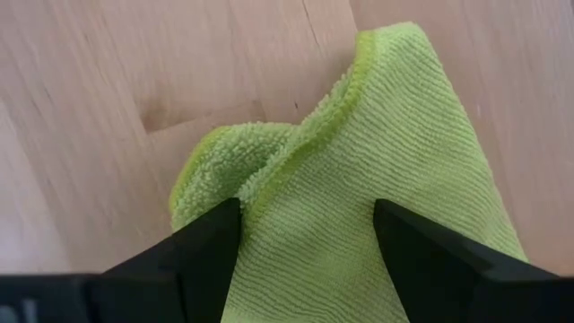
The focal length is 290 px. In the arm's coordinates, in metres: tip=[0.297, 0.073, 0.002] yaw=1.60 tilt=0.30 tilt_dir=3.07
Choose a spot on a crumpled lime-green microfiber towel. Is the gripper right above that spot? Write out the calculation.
Crumpled lime-green microfiber towel: at (360, 206)
Spot straight below the gripper: (315, 211)
Gap right in the image ≈ 0.016 m
Gap up in the image ≈ 0.003 m
Image right, in the arm's axes = (cos(yaw), sin(yaw)) = (cos(1.60), sin(1.60)) = (-0.029, 1.000)
Image up, in the arm's axes = (-sin(yaw), cos(yaw)) = (-1.000, -0.029)
Move = gap right × image right + gap up × image up = 0.016 × (-0.029, 1.000) + 0.003 × (-1.000, -0.029) = (-0.003, 0.016) m
New position = tip + move = (0.297, 0.073) + (-0.003, 0.016) = (0.294, 0.089) m
Distance to move = √((-0.003)² + 0.016²) = 0.016 m
Lined up (within 0.02 m)? 0.016 < 0.02, so yes
